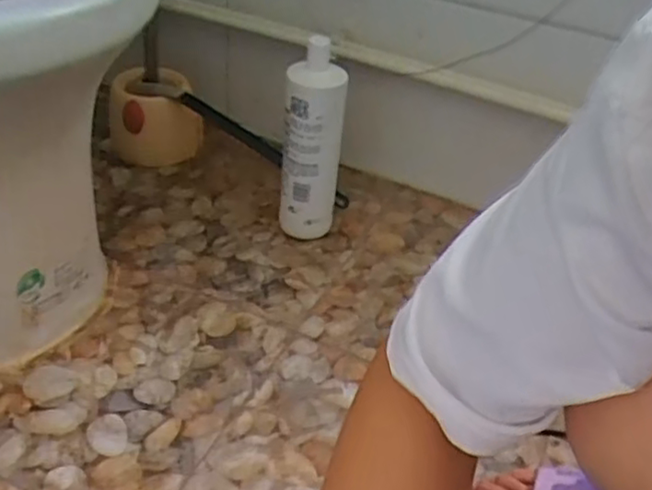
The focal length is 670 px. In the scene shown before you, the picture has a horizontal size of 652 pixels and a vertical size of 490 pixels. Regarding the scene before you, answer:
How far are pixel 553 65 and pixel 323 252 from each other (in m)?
0.499

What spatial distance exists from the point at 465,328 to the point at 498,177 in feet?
3.153

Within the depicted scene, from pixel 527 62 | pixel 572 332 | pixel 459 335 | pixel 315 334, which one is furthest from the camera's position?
pixel 527 62

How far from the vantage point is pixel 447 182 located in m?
1.146

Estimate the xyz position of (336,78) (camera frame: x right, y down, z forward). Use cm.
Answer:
(1.3, -20.1, 81.5)

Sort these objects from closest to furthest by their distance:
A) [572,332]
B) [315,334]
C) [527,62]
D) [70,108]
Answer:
[572,332]
[70,108]
[315,334]
[527,62]

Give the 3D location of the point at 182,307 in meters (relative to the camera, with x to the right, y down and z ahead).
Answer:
(-0.176, 0.076, 0.830)

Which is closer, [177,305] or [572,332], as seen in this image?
[572,332]

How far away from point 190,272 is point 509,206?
64.4 centimetres

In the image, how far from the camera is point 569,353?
0.842 ft

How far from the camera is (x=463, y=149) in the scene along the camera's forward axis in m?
1.111

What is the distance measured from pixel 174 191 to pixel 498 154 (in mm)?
548

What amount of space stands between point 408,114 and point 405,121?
0.011m

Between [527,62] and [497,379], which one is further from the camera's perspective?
[527,62]

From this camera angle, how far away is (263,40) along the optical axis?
0.934 meters

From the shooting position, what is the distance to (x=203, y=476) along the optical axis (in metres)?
0.646

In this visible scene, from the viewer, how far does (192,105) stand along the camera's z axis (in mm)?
1035

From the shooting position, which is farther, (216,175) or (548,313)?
(216,175)

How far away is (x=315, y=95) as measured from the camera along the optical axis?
80.5cm

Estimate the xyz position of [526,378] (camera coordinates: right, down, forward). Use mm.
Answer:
(80, 53, 269)

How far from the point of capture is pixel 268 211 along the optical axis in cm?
101.5

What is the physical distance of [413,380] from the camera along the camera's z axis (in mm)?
310

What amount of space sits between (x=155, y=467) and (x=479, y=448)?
43.8 cm
